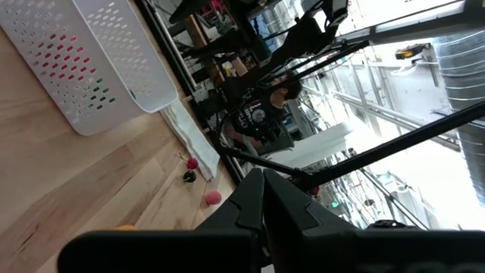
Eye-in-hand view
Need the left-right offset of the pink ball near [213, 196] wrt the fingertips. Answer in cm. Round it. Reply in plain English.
To line the gripper up with the pink ball near [213, 196], it needs to move 8 centimeters left.
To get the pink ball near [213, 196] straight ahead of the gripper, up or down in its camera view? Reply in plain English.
To line up on the pink ball near [213, 196], the camera view shows the gripper should go down.
